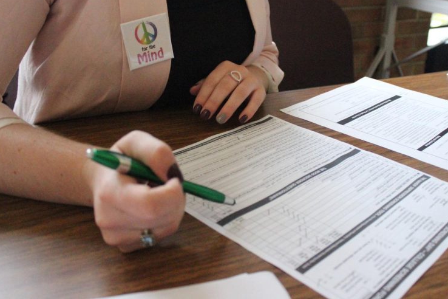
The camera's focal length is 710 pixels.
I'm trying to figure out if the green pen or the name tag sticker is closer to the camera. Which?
I'd say the green pen.
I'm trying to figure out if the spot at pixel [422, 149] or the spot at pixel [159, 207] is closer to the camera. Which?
I'd say the spot at pixel [159, 207].
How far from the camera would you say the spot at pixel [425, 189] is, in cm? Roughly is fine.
Around 69 cm.
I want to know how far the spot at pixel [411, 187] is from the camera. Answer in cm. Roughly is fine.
It's roughly 69 cm from the lens.
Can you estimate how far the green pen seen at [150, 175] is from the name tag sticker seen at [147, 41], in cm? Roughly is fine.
Just about 30 cm.
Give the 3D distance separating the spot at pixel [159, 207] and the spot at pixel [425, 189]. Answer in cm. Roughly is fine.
It comes to 27 cm.
